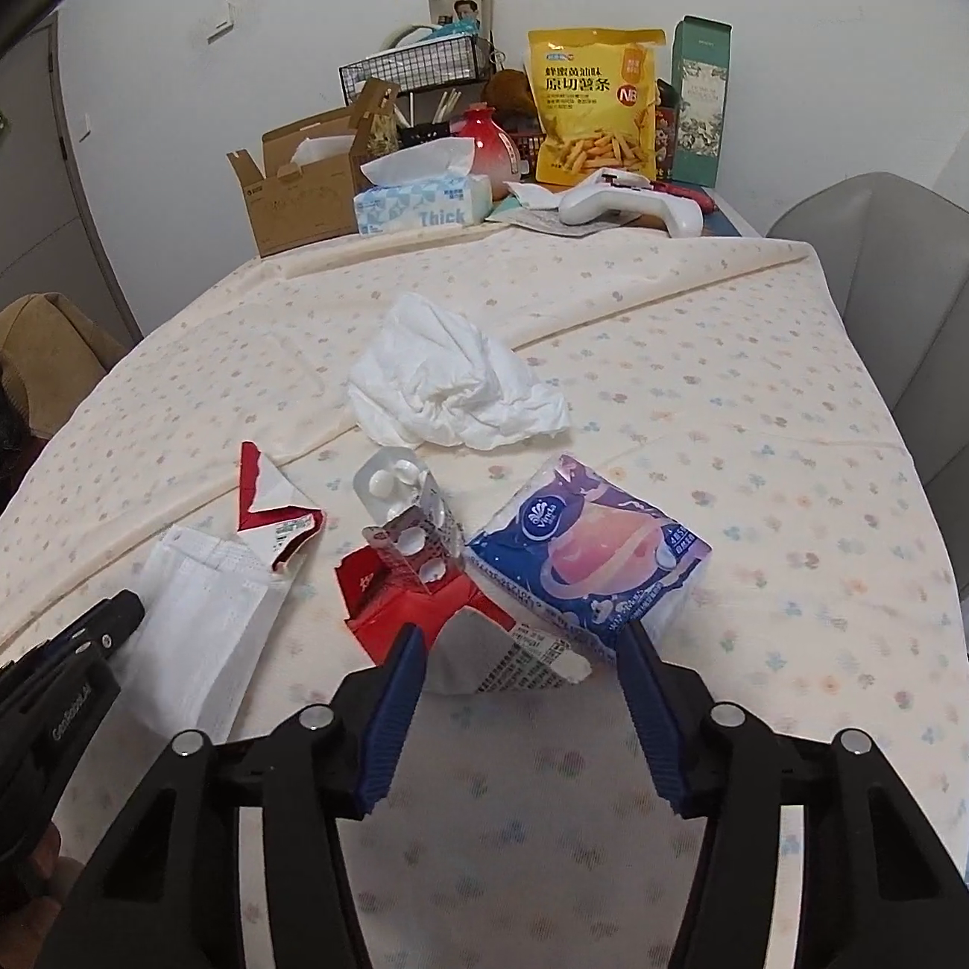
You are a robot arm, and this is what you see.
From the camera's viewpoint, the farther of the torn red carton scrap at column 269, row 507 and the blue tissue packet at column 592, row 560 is the torn red carton scrap.
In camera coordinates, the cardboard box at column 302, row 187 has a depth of 16.1 in.
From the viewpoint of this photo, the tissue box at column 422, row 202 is 15.5 in away.
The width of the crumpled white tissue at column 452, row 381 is 2.2 in.
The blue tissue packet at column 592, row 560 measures 2.7 in across.
